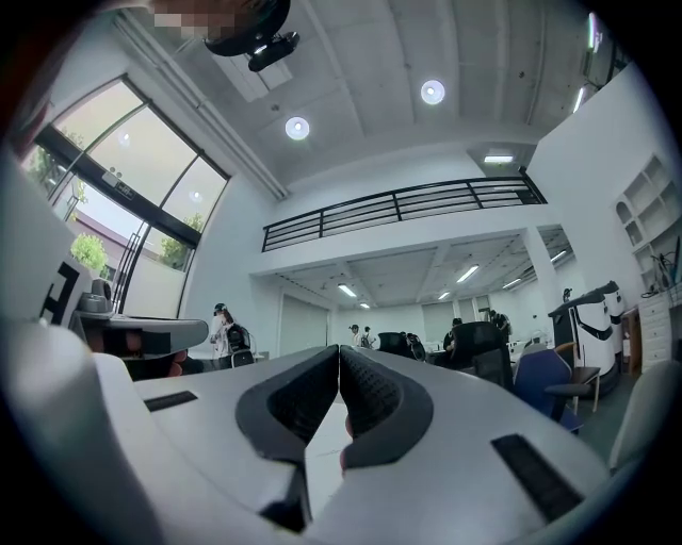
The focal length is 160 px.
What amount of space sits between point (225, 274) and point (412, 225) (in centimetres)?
329.5

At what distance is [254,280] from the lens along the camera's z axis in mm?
3186

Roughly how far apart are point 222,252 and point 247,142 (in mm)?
2818

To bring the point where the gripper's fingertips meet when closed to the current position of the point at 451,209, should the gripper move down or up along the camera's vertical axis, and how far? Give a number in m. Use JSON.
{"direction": "up", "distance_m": 1.102}

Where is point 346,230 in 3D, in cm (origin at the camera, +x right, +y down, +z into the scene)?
(7.2, -71.8, 294.9)

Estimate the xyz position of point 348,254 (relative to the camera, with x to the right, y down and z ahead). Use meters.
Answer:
(0.093, -0.215, 2.479)

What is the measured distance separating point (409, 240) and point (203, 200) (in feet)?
12.674

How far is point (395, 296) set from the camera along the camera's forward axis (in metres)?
5.670

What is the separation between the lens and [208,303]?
2.138m

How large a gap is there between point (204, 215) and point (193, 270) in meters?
1.209

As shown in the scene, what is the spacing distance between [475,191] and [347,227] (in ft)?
8.362

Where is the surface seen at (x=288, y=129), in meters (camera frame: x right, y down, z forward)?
(-1.096, -2.796, 2.517)

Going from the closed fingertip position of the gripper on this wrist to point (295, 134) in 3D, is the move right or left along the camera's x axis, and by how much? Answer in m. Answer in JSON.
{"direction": "left", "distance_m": 0.943}

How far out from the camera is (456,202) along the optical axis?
238.1 cm

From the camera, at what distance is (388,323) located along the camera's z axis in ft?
19.910

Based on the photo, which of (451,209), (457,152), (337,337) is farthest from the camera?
(337,337)

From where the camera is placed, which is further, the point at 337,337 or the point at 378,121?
the point at 337,337

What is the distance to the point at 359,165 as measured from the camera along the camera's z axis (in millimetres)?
3435

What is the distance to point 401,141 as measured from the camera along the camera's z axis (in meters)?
3.109

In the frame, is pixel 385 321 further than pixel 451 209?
Yes

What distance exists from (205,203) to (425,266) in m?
4.911

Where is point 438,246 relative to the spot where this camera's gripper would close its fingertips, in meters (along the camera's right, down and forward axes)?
(1.695, -0.448, 2.476)

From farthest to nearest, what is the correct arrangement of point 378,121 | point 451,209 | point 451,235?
point 378,121 → point 451,209 → point 451,235

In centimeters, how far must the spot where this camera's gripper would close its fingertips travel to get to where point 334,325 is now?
672.6

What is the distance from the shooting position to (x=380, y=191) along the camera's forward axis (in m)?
3.074

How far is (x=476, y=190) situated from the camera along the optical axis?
2297 millimetres

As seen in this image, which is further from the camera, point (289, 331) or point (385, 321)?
point (385, 321)
